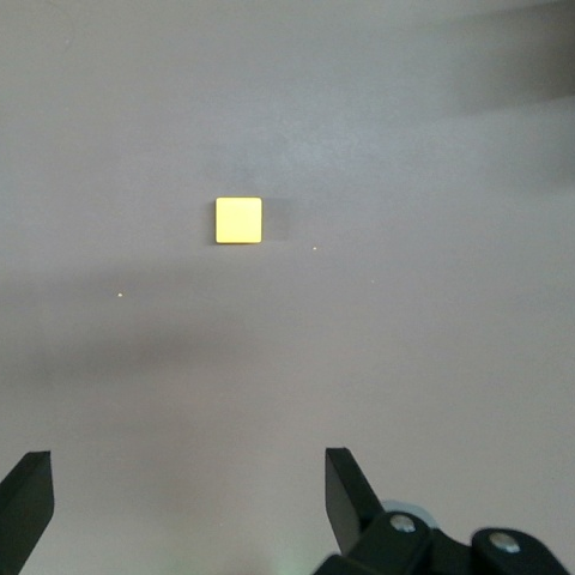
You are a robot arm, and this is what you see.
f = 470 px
How should the jaws travel relative to themselves to get to the yellow block? (Unit: mm) Answer: Head 35 mm right, 101 mm up and 363 mm forward.
